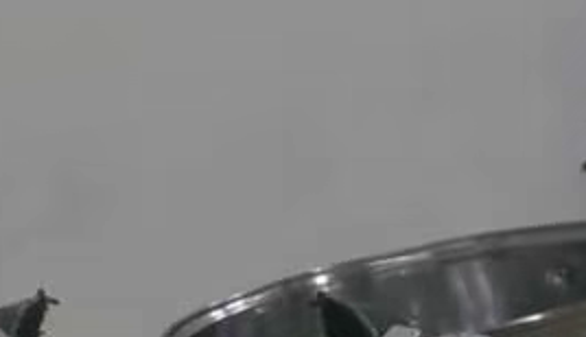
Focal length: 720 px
Input: Compute the depth of pixel 578,316 in camera coordinates.
A) 988 millimetres
B) 173 millimetres
C) 309 millimetres
D) 553 millimetres
Output: C
Input: What is the depth value of pixel 388,49?
A) 1224 millimetres
B) 825 millimetres
C) 557 millimetres
Output: B
Input: Going by depth from the camera, is pixel 438,75 the nearer one relative to pixel 186,42?
A) No
B) Yes
Output: A
